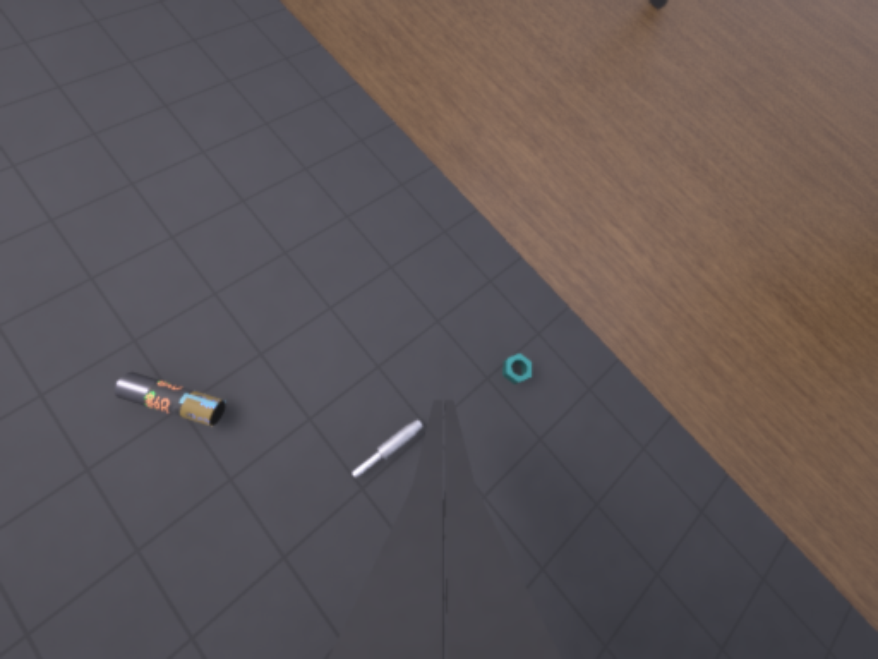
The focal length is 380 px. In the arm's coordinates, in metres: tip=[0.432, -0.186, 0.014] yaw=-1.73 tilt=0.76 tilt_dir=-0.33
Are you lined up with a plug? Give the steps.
Plug: pixel (390, 447)
Where the gripper would land if lowered vertically: (427, 425)
Offset right in the image ≈ -0.021 m
Offset up in the image ≈ -0.013 m
Image right, in the arm's axes = (cos(yaw), sin(yaw)) = (cos(-1.73), sin(-1.73)) = (-0.159, -0.987)
Image up, in the arm's axes = (-sin(yaw), cos(yaw)) = (0.987, -0.159)
Move = offset right × image right + offset up × image up = -0.021 × (-0.159, -0.987) + (-0.013) × (0.987, -0.159) = (-0.009, 0.023) m
Target = tip + move = (0.432, -0.186) + (-0.009, 0.023) = (0.423, -0.163) m
Length of the move = √((-0.009)² + 0.023²) = 0.025 m
Lined up (within 0.02 m)? 0.025 ≥ 0.02, so no
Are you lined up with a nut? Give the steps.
Nut: pixel (522, 362)
Where the gripper would land if lowered vertically: (427, 425)
Offset right in the image ≈ 0.060 m
Offset up in the image ≈ 0.039 m
Image right, in the arm's axes = (cos(yaw), sin(yaw)) = (cos(-1.73), sin(-1.73)) = (-0.159, -0.987)
Image up, in the arm's axes = (-sin(yaw), cos(yaw)) = (0.987, -0.159)
Move = offset right × image right + offset up × image up = 0.060 × (-0.159, -0.987) + 0.039 × (0.987, -0.159) = (0.029, -0.065) m
Target = tip + move = (0.432, -0.186) + (0.029, -0.065) = (0.461, -0.251) m
Length of the move = √(0.029² + (-0.065)²) = 0.071 m
Lined up (within 0.02 m)? 0.071 ≥ 0.02, so no
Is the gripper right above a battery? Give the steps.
Battery: pixel (170, 399)
Where the gripper would land if lowered vertically: (427, 425)
Offset right in the image ≈ -0.134 m
Offset up in the image ≈ 0.010 m
Image right, in the arm's axes = (cos(yaw), sin(yaw)) = (cos(-1.73), sin(-1.73)) = (-0.159, -0.987)
Image up, in the arm's axes = (-sin(yaw), cos(yaw)) = (0.987, -0.159)
Move = offset right × image right + offset up × image up = -0.134 × (-0.159, -0.987) + 0.010 × (0.987, -0.159) = (0.031, 0.131) m
Target = tip + move = (0.432, -0.186) + (0.031, 0.131) = (0.463, -0.055) m
Length of the move = √(0.031² + 0.131²) = 0.135 m
Lined up (within 0.02 m)? 0.135 ≥ 0.02, so no
